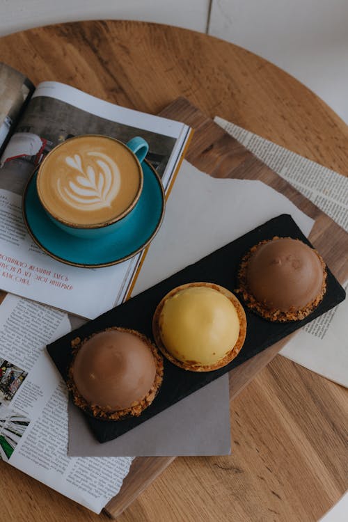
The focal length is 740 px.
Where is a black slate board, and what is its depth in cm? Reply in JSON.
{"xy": [149, 300], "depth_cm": 77.4}
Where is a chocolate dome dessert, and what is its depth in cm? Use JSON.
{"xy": [115, 373], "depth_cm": 70.0}
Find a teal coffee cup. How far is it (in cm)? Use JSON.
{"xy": [92, 183], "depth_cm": 73.9}
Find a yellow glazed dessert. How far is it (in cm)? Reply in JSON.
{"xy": [200, 326], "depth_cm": 72.3}
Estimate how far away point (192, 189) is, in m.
0.823
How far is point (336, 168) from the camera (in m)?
0.838
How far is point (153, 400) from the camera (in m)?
0.736
